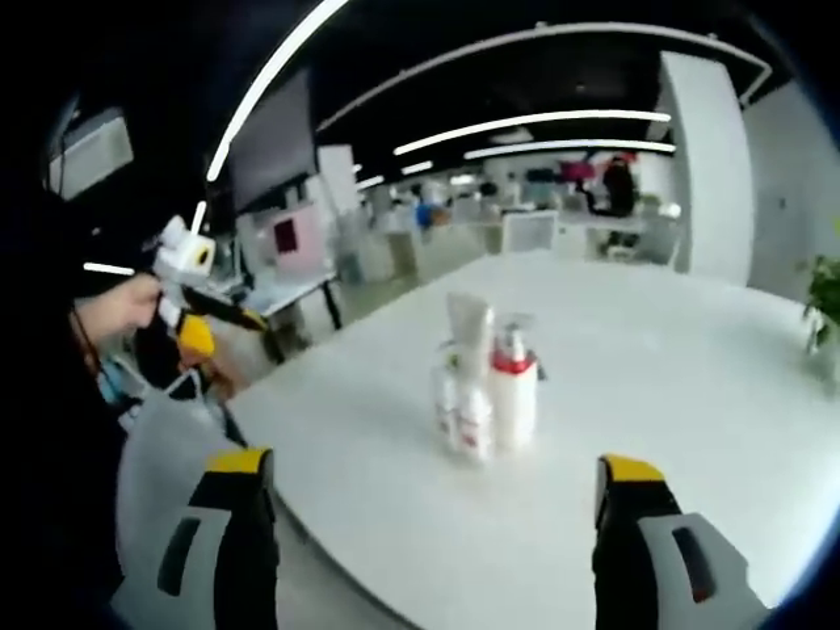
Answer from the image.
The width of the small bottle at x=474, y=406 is 3 centimetres.
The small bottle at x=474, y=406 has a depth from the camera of 26 centimetres.
